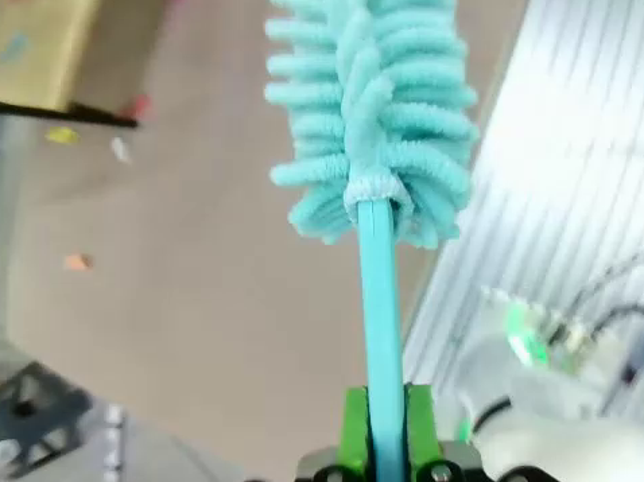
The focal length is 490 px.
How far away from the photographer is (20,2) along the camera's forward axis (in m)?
0.45

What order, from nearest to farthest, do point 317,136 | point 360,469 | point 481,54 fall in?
point 360,469
point 317,136
point 481,54

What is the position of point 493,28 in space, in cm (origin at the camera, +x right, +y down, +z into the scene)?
(18.7, -24.0, 48.9)

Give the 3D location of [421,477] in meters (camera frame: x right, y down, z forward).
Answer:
(0.021, 0.052, 0.097)

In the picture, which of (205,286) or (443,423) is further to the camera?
(443,423)

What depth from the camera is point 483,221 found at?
0.65 m

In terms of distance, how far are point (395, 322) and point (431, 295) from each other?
1.872ft

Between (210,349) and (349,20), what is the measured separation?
1.755 feet

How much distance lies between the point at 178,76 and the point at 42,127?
245 mm

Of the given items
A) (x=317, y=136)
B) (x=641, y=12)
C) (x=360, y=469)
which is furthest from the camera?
(x=641, y=12)

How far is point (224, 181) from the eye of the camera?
22.72 inches

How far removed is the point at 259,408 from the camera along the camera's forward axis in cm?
60.3

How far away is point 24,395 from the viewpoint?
185.9 centimetres

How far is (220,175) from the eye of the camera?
1.894 ft

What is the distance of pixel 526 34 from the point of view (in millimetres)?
612

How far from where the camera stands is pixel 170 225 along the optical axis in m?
0.60

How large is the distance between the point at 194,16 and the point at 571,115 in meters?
0.52

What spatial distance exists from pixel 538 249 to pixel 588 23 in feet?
1.13

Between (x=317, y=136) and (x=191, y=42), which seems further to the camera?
(x=191, y=42)

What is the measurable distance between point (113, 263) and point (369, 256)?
0.58 meters

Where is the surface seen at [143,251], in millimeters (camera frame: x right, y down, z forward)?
(-234, 11, 613)

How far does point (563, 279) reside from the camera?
0.63m

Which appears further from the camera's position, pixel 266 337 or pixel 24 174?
pixel 24 174
